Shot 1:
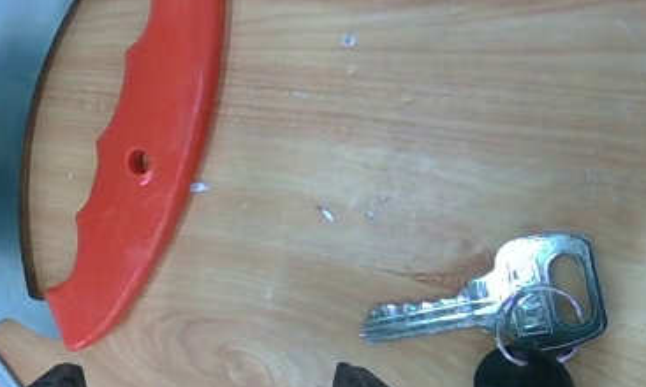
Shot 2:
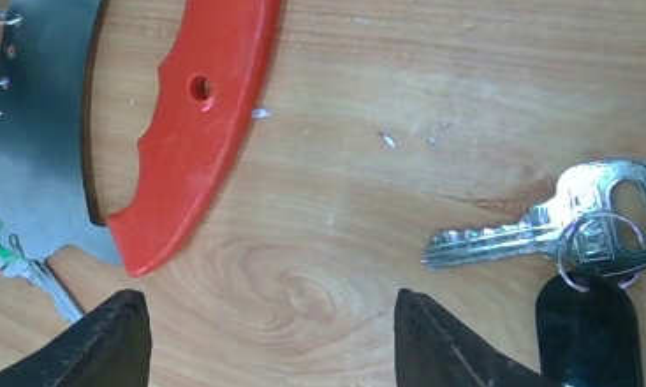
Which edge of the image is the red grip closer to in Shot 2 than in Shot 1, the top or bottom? Top.
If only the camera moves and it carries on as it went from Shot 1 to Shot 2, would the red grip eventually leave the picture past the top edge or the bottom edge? The top edge.
